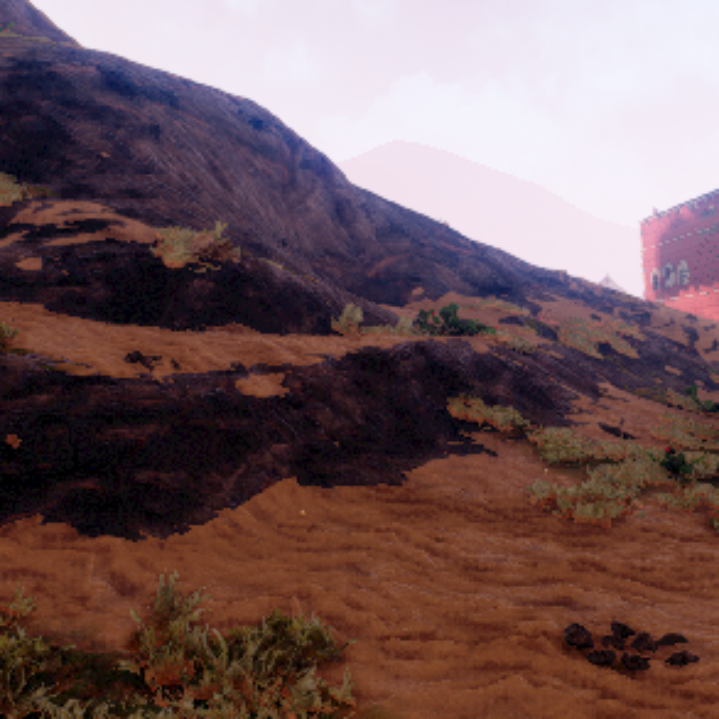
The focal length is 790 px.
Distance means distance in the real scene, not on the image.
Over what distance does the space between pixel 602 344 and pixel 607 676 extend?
16.6 metres

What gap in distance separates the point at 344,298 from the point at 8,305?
674 cm

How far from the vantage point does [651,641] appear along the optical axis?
3.84 m

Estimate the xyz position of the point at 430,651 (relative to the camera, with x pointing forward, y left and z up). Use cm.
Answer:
(393, -37, -139)

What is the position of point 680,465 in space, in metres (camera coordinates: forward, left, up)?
(7.57, -3.19, -1.03)

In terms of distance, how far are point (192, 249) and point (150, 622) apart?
8054 millimetres

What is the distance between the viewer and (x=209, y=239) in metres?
11.4

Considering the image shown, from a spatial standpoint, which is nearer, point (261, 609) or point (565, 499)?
point (261, 609)

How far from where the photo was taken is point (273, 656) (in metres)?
3.75

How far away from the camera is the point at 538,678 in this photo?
11.9ft

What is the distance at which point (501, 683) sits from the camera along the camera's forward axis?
11.6ft

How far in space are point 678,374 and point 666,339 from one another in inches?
186

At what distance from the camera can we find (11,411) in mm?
6126

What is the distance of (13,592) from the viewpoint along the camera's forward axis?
4.69 meters

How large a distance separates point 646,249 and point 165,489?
2179 inches

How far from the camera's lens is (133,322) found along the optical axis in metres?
9.86

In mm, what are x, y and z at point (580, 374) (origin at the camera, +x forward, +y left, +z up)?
(14466, -4199, -248)

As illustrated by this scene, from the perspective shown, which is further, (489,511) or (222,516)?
(489,511)

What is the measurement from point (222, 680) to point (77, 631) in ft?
3.51

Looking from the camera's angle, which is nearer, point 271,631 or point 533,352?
point 271,631

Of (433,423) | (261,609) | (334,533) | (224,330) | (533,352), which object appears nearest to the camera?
(261,609)

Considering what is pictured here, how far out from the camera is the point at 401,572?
5.10m

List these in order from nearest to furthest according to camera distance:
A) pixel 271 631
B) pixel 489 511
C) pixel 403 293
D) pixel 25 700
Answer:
pixel 25 700 < pixel 271 631 < pixel 489 511 < pixel 403 293
